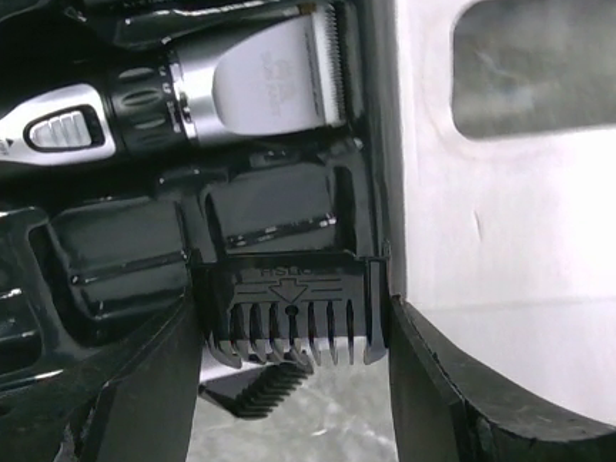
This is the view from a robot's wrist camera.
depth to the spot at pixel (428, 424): 9 cm
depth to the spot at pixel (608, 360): 23 cm
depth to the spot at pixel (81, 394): 8 cm
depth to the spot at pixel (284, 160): 20 cm
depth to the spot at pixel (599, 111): 18 cm
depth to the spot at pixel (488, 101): 18 cm
